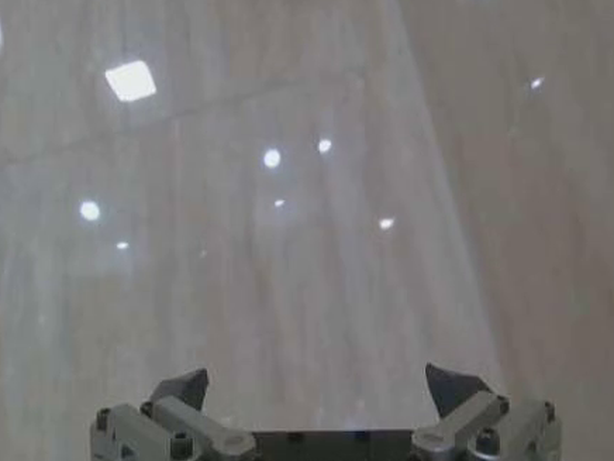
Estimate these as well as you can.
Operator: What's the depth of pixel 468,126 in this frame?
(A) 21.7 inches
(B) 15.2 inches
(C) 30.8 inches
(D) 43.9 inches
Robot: (A) 21.7 inches
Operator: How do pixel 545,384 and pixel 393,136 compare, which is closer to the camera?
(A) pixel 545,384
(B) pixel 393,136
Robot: (A) pixel 545,384
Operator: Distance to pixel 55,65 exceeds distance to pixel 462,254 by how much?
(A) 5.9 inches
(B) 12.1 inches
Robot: (A) 5.9 inches
